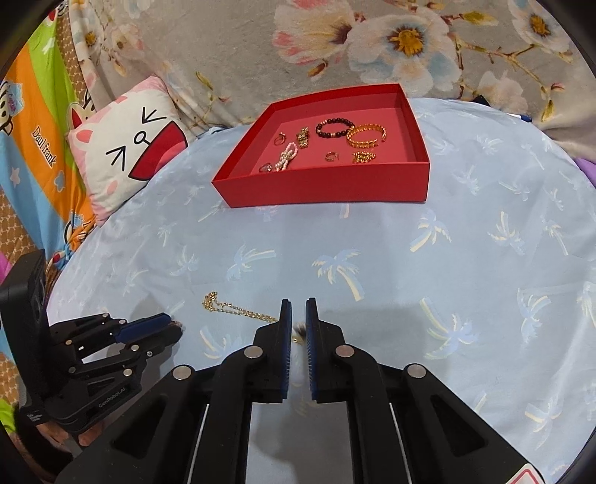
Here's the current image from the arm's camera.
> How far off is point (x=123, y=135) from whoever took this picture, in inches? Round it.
I'd estimate 16 in.
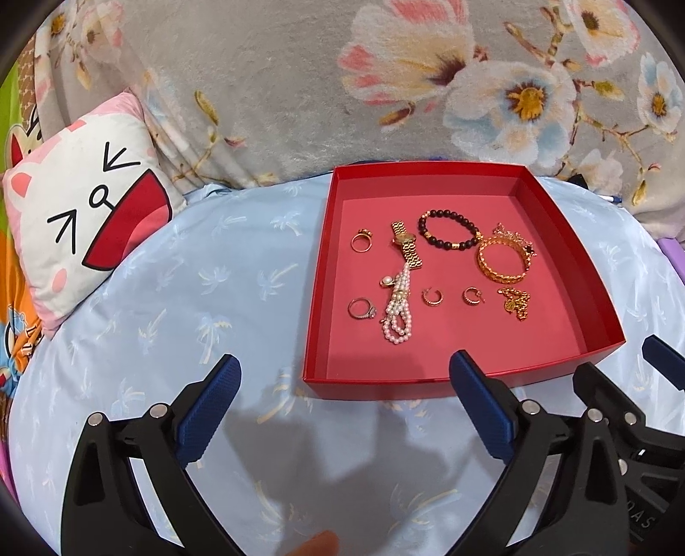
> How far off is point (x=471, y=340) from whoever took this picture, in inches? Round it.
I'd estimate 7 in.
